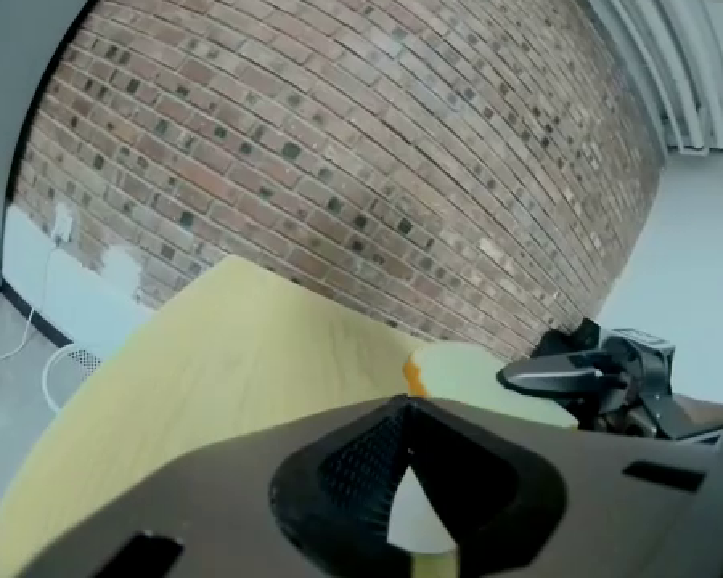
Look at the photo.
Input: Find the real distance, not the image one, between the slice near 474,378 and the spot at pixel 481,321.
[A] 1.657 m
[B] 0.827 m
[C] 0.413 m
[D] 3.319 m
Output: [B]
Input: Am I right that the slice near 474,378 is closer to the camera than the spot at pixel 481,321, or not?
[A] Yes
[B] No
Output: [A]
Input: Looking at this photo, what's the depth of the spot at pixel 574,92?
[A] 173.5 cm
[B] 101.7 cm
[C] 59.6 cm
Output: [C]
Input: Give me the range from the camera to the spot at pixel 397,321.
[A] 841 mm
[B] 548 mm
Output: [A]
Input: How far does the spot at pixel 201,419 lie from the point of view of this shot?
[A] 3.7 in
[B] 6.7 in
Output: [B]
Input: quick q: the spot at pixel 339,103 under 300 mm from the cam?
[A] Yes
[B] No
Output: [B]
